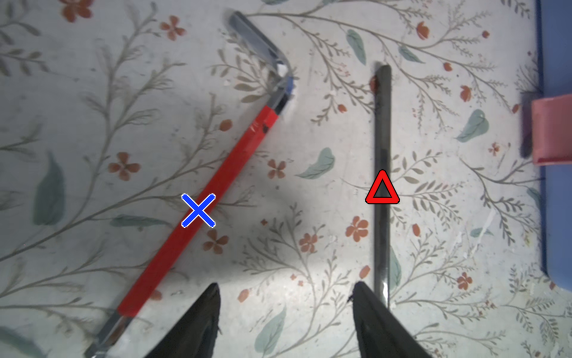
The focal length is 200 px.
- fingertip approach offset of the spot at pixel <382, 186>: 5.7 centimetres
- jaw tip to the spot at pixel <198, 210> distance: 6.0 centimetres
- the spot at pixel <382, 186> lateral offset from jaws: right by 6.6 centimetres
